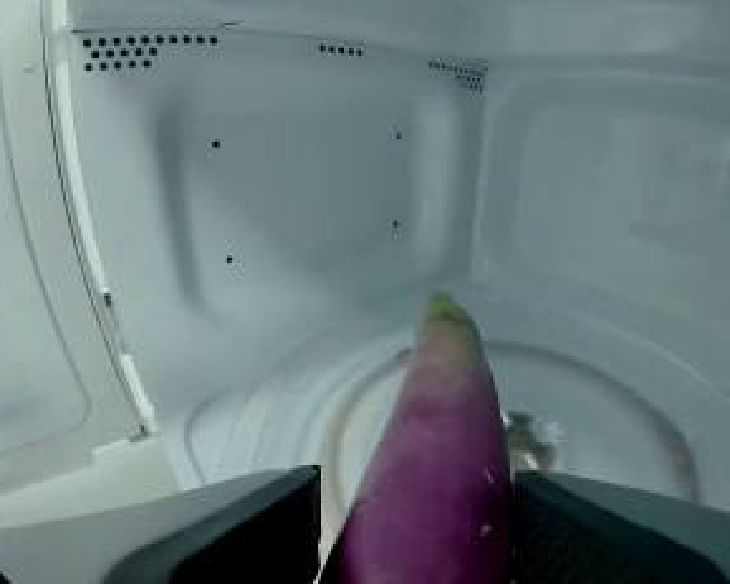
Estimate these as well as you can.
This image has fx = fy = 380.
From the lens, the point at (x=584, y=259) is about 9.4 in away.
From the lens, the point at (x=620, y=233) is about 8.6 in away.
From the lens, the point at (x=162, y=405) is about 8.1 in away.
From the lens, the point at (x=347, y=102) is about 9.0 in away.
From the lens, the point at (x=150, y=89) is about 6.1 in away.
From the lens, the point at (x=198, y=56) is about 6.4 in away.
